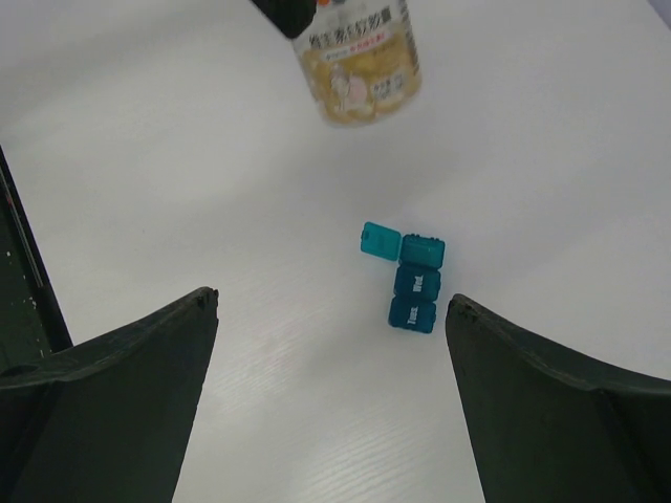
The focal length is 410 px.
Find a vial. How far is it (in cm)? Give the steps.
Position in the image: (361, 59)
Edges: (302, 70), (416, 46)
Size in the image = √((416 − 302)² + (70 − 46)²) = 116 px
True size ≈ 4.9 cm
Distance from the camera = focal length × true size / size in the image = 410 × 4.9 / 116 = 17.3 cm
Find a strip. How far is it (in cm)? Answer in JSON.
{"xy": [417, 284], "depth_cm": 36.7}
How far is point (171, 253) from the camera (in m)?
0.396
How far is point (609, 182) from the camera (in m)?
0.407
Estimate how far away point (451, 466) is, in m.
0.357
